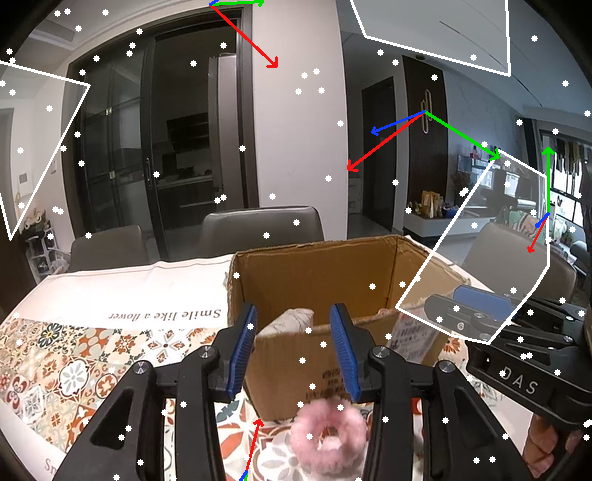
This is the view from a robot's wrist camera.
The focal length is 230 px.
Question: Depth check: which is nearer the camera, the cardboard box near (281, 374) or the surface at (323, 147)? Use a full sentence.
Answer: When the cardboard box near (281, 374) and the surface at (323, 147) are compared by distance to the camera, the closer is the cardboard box near (281, 374).

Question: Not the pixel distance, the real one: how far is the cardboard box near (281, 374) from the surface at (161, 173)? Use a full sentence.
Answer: The vector from the cardboard box near (281, 374) to the surface at (161, 173) has a length of 328.6 centimeters.

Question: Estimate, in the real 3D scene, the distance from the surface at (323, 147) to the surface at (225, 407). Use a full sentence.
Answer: The Euclidean distance from the surface at (323, 147) to the surface at (225, 407) measures 138.6 centimeters.

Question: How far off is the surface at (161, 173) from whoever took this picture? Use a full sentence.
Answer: From the lens, the surface at (161, 173) is about 263.6 centimeters away.

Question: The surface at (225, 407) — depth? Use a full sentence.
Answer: The estimated depth of the surface at (225, 407) from the camera is 21.9 centimeters.

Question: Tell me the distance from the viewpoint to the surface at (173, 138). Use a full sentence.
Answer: The surface at (173, 138) is at a depth of 244.5 centimeters.

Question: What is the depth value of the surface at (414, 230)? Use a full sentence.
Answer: The z-distance from the camera to the surface at (414, 230) is 224.0 centimeters.

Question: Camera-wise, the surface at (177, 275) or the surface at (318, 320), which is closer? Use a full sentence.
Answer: Of the surface at (177, 275) and the surface at (318, 320), the lower depth value goes to the surface at (318, 320).

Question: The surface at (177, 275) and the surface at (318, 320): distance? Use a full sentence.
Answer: The surface at (177, 275) and the surface at (318, 320) sit about 38.9 centimeters from each other.

